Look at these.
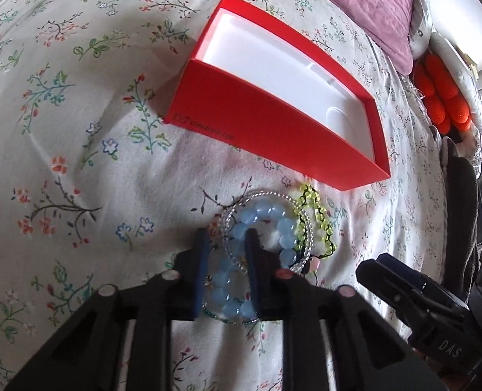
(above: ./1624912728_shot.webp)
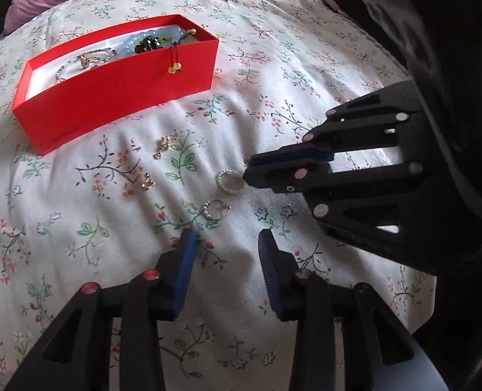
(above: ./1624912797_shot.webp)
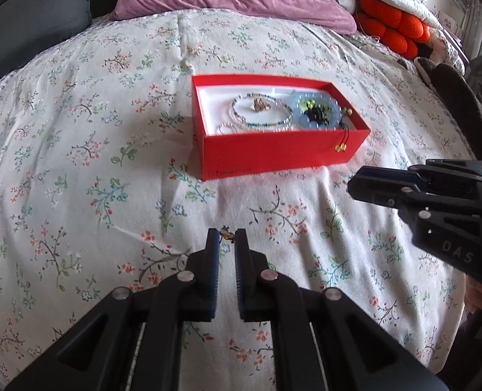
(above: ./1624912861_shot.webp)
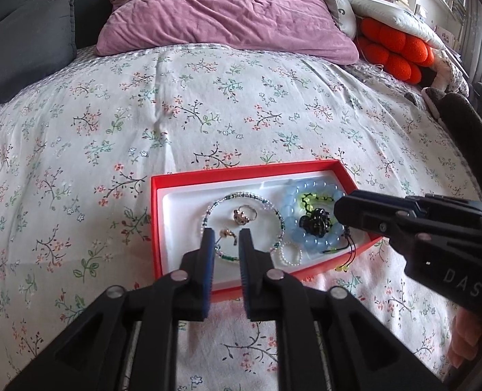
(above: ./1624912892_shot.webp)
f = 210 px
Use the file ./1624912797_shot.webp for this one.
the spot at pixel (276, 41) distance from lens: 26 cm
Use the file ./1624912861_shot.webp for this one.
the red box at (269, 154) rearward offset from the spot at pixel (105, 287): 5 cm
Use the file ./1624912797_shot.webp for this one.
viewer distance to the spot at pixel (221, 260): 12 cm
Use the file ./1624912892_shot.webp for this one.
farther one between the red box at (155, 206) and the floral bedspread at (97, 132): The floral bedspread
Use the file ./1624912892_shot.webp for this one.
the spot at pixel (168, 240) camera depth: 14 cm
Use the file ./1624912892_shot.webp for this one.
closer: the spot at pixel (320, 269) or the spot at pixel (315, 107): The spot at pixel (320, 269)
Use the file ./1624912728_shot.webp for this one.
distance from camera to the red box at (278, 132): 12 cm
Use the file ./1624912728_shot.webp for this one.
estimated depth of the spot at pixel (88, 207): 9 cm
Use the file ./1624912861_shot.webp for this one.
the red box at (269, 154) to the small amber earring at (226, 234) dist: 8 cm
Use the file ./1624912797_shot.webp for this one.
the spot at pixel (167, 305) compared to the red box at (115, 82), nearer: The spot at pixel (167, 305)
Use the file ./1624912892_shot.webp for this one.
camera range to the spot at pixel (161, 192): 16 cm
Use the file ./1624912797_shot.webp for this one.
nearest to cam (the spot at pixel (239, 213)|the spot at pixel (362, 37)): The spot at pixel (239, 213)
